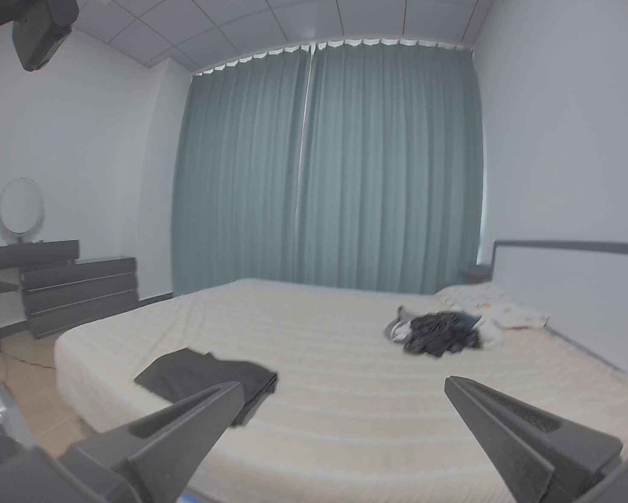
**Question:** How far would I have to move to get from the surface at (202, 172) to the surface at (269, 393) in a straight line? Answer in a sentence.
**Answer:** The 3D distance between the surface at (202, 172) and the surface at (269, 393) comes to 2.6 metres.

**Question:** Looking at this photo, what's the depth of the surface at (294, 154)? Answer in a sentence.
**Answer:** The distance from the camera to the surface at (294, 154) is 2.1 metres.

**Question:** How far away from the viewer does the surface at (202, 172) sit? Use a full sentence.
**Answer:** The distance from the camera to the surface at (202, 172) comes out to 2.4 metres.

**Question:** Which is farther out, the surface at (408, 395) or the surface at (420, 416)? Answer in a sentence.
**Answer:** Of the surface at (408, 395) and the surface at (420, 416), the camera is farther from the surface at (408, 395).

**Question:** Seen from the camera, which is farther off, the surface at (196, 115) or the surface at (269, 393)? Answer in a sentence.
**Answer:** Of the surface at (196, 115) and the surface at (269, 393), the one with the larger depth is the surface at (196, 115).

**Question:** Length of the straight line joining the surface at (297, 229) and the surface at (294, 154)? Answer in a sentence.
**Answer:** distance from the surface at (297, 229) to the surface at (294, 154) is roughly 0.7 metres

